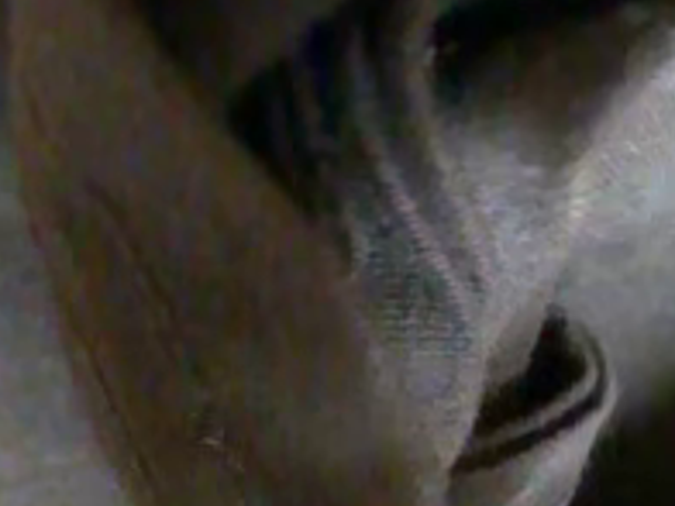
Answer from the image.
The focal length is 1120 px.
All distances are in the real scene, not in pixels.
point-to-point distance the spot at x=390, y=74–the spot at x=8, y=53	4.7 centimetres.
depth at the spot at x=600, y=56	14.2 centimetres.
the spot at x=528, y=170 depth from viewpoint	14.2 centimetres.
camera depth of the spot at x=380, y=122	13.4 centimetres.
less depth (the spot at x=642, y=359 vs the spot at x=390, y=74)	The spot at x=390, y=74.
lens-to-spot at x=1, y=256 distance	15.0 centimetres.
